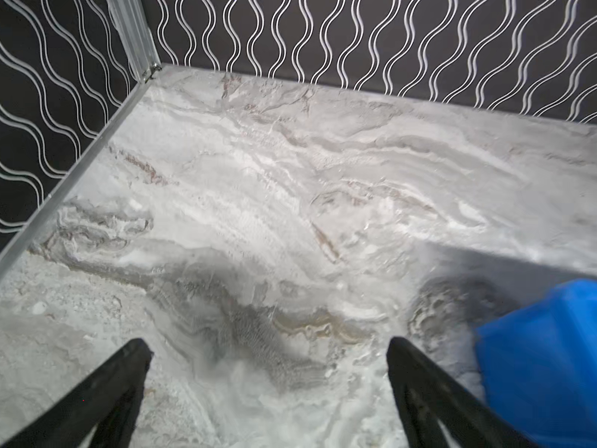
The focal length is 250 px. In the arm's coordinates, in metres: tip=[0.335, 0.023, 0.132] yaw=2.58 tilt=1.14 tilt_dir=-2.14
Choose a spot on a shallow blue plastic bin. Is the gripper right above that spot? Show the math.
Shallow blue plastic bin: pixel (555, 353)
Going straight down, the gripper lands at: (261, 389)
Error right in the image: about 0.174 m
Error up in the image: about 0.010 m
Image right, in the arm's axes = (cos(yaw), sin(yaw)) = (cos(2.58), sin(2.58)) = (-0.846, 0.533)
Image up, in the arm's axes = (-sin(yaw), cos(yaw)) = (-0.533, -0.846)
Move = error right * image right + error up * image up = 0.174 * (-0.846, 0.533) + 0.010 * (-0.533, -0.846) = (-0.153, 0.084) m
Target = tip + move = (0.335, 0.023) + (-0.153, 0.084) = (0.182, 0.107) m
Distance to move = sqrt((-0.153)^2 + 0.084^2) = 0.175 m
Lined up (within 0.02 m)? 0.175 >= 0.02, so no
